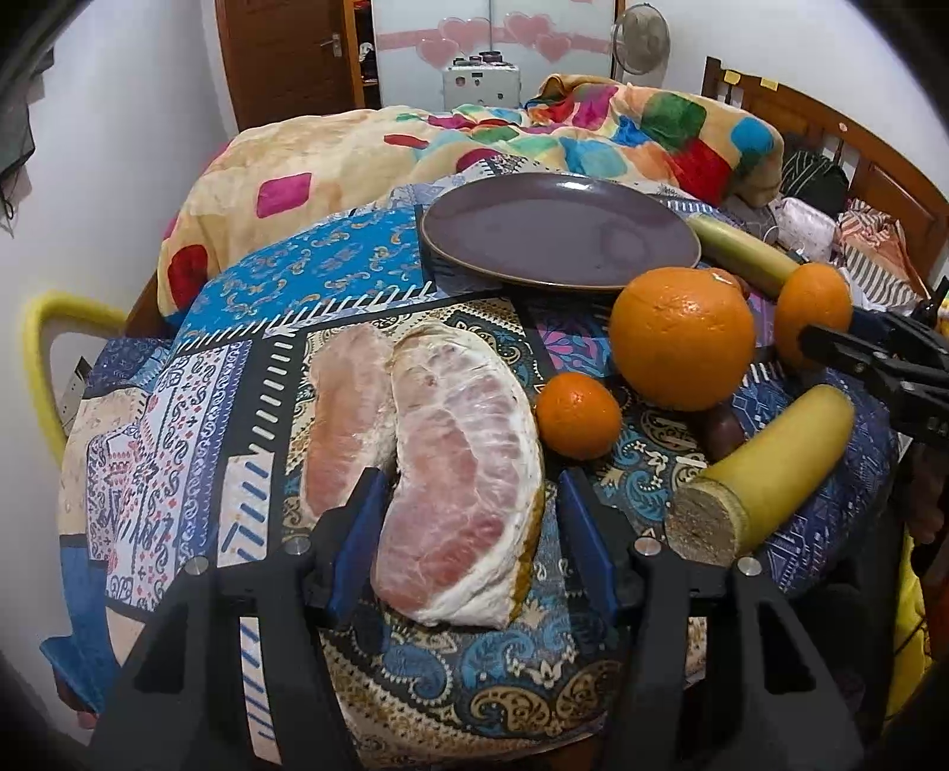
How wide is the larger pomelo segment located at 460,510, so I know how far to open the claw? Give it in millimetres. Approximately 46 millimetres.
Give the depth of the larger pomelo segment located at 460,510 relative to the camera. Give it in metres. Approximately 0.102 metres.
